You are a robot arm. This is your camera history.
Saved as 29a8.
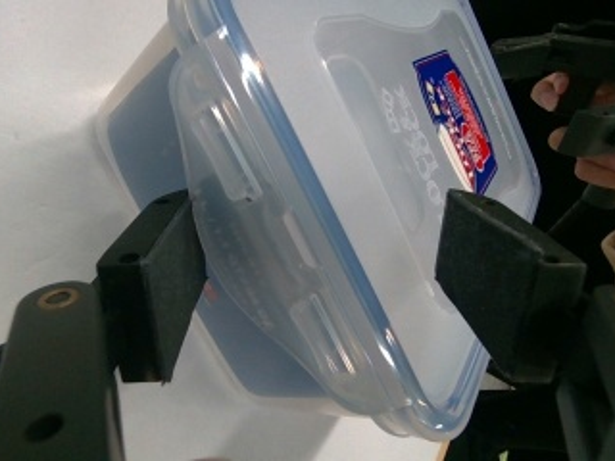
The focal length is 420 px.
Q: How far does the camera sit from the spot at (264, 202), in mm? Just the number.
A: 75
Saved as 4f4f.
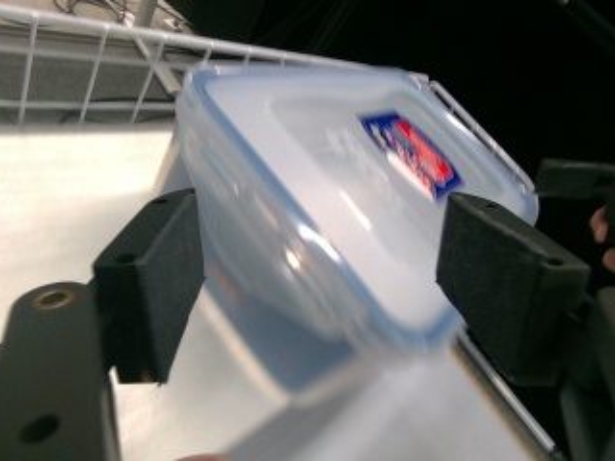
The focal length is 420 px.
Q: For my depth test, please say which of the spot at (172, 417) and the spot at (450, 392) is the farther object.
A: spot at (450, 392)
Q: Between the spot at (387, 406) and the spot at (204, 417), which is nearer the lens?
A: spot at (204, 417)
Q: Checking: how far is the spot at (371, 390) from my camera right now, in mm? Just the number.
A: 465
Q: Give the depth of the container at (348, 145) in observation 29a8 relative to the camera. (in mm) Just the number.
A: 91
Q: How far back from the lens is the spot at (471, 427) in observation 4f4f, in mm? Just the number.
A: 520
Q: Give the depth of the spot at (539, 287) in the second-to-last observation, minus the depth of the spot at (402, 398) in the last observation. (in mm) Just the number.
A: -415
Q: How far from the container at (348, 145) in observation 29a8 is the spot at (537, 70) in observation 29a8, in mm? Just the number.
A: 245
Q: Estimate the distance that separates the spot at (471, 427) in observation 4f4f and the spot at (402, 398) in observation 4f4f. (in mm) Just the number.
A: 112
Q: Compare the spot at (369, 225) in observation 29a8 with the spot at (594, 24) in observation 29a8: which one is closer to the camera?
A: spot at (369, 225) in observation 29a8
